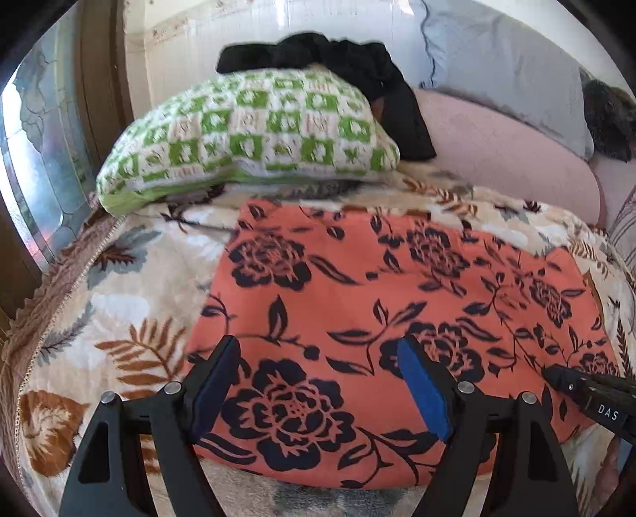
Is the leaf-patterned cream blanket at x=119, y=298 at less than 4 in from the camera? No.
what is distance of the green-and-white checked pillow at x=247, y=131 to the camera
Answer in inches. 10.7 in.
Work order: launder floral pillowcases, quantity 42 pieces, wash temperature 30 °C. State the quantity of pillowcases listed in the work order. 42 pieces
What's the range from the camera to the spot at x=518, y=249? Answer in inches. 10.2 in.
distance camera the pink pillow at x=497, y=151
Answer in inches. 14.0 in.
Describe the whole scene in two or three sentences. A bed is covered with a cream blanket printed with brown and grey leaves, and a flat coral pillowcase with dark flowers lies on top. Behind it are a green-and-white checked pillow, a bunched-up black cloth and pink and grey cushions. Black gripper parts reach in from the bottom of the view.
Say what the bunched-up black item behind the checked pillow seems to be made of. Soft fabric
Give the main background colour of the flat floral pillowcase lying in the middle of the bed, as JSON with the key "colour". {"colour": "coral red"}
